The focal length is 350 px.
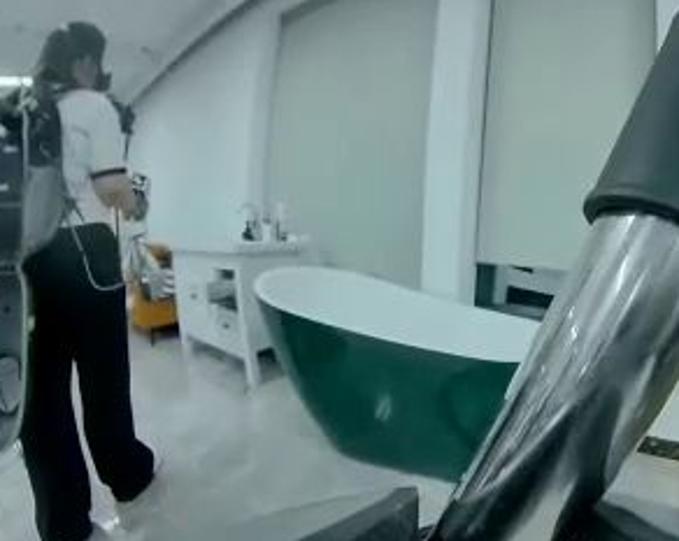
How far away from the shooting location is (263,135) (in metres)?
2.811

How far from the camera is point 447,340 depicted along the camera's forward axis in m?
1.414

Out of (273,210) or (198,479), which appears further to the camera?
(273,210)

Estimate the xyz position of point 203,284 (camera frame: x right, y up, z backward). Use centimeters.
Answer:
(-83.0, -7.3, -227.7)

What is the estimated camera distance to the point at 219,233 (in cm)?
305.3

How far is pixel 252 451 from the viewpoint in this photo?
140.4 cm

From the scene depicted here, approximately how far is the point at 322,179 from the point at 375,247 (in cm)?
63.3

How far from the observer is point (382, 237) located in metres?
2.063

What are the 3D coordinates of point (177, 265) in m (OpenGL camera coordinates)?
(-1.128, 0.047, -2.597)

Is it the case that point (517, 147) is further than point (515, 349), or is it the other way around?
point (517, 147)

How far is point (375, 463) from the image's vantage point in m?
1.215

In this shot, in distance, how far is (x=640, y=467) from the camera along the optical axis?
85.6 cm

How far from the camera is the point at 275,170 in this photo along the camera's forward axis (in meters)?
2.759

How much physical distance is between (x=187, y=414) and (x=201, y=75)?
3015mm

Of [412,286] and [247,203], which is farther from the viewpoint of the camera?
[247,203]

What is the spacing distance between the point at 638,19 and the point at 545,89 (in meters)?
0.548

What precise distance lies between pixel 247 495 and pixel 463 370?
2.853 feet
